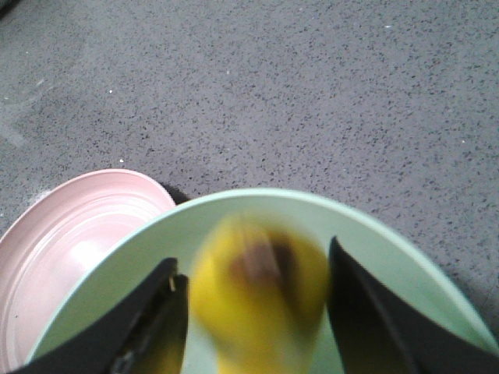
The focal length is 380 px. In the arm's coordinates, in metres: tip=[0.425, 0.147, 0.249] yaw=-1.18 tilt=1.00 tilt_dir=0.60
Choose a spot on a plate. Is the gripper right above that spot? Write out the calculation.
Plate: pixel (68, 231)
Where the gripper would land: (256, 283)
Error right in the picture ≈ -0.211 m
Error up in the picture ≈ 0.114 m
Picture right, in the arm's axes = (cos(yaw), sin(yaw)) = (cos(-1.18), sin(-1.18)) = (0.381, -0.925)
Picture up, in the arm's axes = (-sin(yaw), cos(yaw)) = (0.925, 0.381)
Move = error right * picture right + error up * picture up = -0.211 * (0.381, -0.925) + 0.114 * (0.925, 0.381) = (0.025, 0.239) m
New position = tip + move = (0.425, 0.147) + (0.025, 0.239) = (0.450, 0.386) m
Length of the move = sqrt(0.025^2 + 0.239^2) = 0.240 m
Lined up (within 0.02 m)? 0.240 >= 0.02, so no
